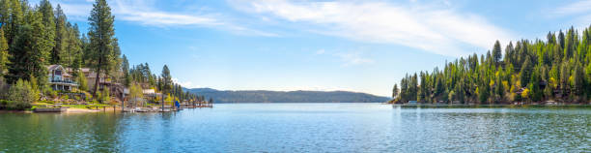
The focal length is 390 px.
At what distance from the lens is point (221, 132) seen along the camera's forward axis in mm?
46812

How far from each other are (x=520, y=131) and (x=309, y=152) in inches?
1163

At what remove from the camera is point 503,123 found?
57.8m

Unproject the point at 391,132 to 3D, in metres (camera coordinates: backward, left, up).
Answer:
(-46.53, -11.56, -6.68)

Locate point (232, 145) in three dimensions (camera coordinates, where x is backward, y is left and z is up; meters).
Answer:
(-33.66, 5.50, -6.01)

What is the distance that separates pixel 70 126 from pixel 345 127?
35.1m

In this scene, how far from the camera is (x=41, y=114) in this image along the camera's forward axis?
2761 inches

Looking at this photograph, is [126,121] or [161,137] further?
[126,121]

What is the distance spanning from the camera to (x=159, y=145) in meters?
32.8

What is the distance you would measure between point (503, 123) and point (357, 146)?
3582cm

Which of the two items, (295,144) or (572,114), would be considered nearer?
(295,144)

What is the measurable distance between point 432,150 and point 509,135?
16247 millimetres

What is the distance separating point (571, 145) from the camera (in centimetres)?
3225

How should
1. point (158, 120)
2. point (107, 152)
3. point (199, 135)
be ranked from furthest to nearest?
point (158, 120) > point (199, 135) > point (107, 152)

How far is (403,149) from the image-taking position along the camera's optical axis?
31.0m

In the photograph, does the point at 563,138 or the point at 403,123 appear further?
the point at 403,123

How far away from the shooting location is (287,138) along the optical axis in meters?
38.9

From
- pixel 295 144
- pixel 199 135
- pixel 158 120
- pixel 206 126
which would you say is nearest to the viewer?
pixel 295 144

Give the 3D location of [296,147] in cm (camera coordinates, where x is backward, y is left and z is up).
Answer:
(-3219, -12, -590)

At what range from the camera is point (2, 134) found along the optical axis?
37531 millimetres

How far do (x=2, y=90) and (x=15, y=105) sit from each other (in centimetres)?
715

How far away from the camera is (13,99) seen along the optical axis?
2953 inches

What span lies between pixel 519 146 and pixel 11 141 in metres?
42.5
